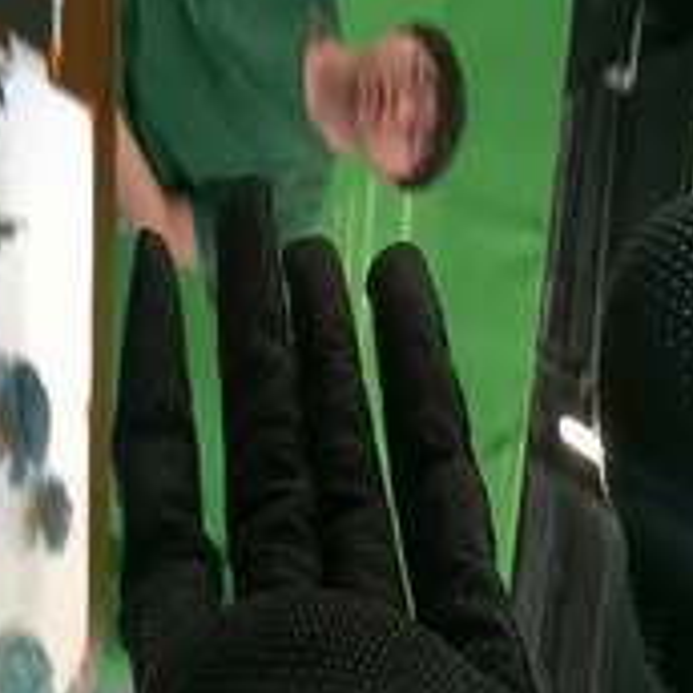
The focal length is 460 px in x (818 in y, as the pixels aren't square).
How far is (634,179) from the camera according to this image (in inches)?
89.57

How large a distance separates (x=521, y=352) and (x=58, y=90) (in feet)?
4.441

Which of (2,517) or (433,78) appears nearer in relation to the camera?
(2,517)

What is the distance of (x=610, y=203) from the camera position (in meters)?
2.390

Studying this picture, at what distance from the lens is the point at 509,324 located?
4.737ft

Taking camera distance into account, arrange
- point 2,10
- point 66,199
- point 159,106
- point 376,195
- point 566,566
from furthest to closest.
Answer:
point 566,566, point 376,195, point 159,106, point 66,199, point 2,10

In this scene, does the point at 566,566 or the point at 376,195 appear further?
the point at 566,566

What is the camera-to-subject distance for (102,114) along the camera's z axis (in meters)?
0.411

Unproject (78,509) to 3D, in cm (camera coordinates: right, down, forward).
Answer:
(-23.8, 8.1, 38.9)

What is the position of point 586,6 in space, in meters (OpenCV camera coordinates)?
(1.256, -1.005, 2.468)

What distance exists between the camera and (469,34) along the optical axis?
1.376m

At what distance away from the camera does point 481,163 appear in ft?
4.654

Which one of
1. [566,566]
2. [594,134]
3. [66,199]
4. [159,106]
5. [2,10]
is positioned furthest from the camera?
[594,134]

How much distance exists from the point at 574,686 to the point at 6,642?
2.196m

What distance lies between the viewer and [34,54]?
0.983 ft

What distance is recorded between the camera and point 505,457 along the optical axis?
1.366 metres

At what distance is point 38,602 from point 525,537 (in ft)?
7.596

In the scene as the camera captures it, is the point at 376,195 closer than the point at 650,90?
Yes

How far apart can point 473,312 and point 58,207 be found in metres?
1.254

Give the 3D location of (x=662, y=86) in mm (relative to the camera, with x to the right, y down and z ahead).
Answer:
(1437, -664, 2145)

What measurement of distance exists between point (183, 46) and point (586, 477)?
197.9 centimetres

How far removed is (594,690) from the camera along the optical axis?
188.3 cm

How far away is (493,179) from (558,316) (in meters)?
1.495
